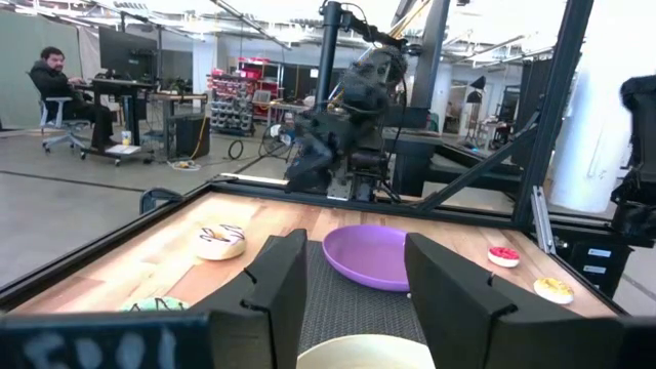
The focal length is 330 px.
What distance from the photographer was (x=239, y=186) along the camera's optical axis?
67.2cm

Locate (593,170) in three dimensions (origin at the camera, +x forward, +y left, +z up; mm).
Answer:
(767, -615, 41)

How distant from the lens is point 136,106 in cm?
280.0

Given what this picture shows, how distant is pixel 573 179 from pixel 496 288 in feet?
2.96

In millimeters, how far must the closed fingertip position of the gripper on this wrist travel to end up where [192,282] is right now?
341

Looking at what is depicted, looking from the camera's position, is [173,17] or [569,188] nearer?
[569,188]

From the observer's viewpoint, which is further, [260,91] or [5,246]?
[260,91]

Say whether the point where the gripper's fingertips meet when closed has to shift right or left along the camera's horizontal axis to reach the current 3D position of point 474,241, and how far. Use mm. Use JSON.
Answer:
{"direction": "right", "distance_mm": 244}

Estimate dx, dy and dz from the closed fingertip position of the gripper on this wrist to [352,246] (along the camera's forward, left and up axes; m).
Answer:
(0.388, -0.022, -0.069)

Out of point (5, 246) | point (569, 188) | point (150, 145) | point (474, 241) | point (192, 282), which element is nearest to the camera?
point (192, 282)

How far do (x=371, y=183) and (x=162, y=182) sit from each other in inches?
84.48

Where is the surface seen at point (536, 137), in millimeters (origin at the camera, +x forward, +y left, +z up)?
(657, -411, 100)

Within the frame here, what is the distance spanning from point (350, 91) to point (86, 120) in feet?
9.61

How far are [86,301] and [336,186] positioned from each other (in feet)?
1.49

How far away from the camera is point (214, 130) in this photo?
375.0 centimetres

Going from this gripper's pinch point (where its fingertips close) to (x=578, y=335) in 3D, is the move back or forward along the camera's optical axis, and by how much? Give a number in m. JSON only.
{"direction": "back", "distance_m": 0.066}

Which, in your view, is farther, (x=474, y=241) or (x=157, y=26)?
(x=157, y=26)

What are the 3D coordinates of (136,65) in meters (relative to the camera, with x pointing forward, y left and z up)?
(2.623, 1.549, 0.981)

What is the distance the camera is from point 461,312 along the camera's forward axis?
72 millimetres

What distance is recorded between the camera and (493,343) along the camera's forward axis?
0.203 feet

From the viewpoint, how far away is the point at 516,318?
58 millimetres

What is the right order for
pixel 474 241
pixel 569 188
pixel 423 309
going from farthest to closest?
pixel 569 188
pixel 474 241
pixel 423 309

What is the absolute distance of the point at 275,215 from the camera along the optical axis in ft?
1.90

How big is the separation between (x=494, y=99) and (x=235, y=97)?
2.89m

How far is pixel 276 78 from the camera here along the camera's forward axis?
395.0 centimetres

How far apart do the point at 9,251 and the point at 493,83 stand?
163.39 inches

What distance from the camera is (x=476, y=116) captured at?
3594 millimetres
